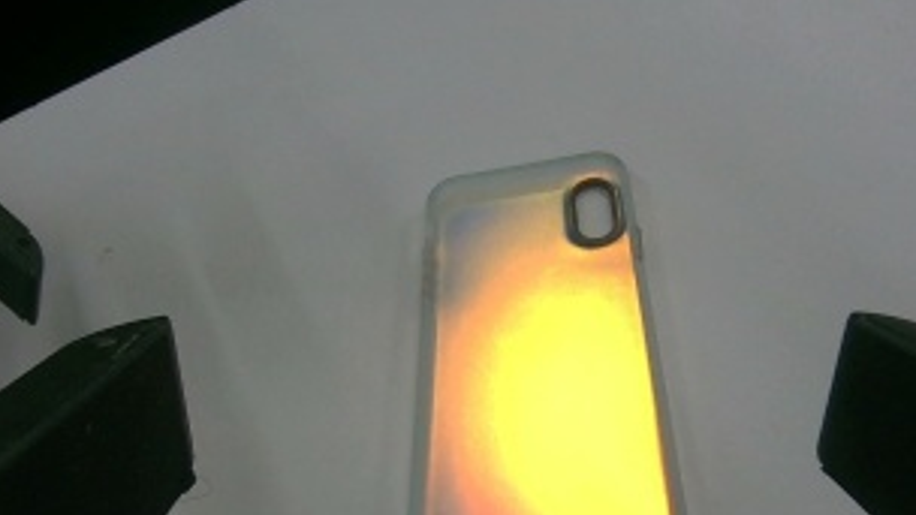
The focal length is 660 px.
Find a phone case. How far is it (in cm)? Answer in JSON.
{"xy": [543, 477], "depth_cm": 18.7}
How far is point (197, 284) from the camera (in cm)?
26.1
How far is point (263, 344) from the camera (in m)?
0.236
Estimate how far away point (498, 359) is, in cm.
21.2
